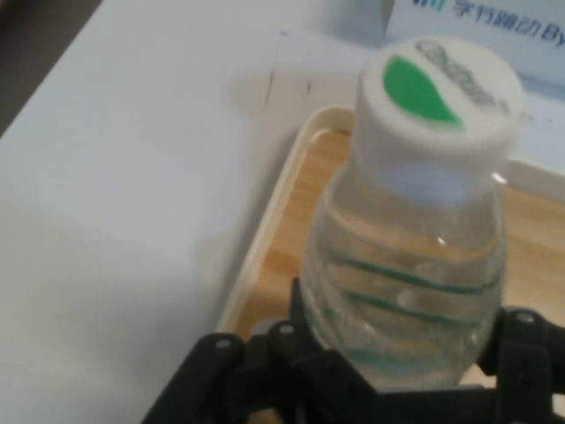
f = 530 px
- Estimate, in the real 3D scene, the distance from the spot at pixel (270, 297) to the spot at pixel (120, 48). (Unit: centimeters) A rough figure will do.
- 17 centimeters.
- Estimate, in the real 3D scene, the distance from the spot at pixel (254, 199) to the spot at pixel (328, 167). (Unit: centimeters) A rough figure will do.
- 4 centimeters.
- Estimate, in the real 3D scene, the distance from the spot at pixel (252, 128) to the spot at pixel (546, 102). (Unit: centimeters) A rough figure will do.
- 17 centimeters.
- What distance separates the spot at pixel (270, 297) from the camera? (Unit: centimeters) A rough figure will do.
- 26 centimeters.
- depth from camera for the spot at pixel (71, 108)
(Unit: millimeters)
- 298 millimeters.
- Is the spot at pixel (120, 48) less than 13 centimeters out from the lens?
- Nope.
